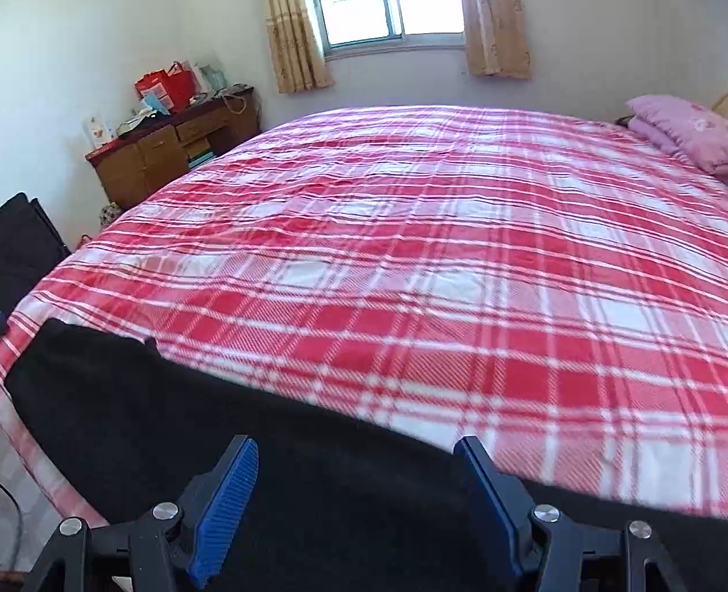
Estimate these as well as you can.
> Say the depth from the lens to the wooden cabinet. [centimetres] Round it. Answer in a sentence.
The camera is separated from the wooden cabinet by 178 cm.
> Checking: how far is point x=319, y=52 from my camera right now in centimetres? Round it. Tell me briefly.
The camera is separated from point x=319, y=52 by 196 cm.
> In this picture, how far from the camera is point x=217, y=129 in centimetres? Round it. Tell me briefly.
From the lens, point x=217, y=129 is about 214 cm away.
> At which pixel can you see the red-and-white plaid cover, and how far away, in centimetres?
x=436, y=268, 36 cm
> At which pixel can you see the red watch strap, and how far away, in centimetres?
I'd need a view that shows the red watch strap, and this one doesn't.
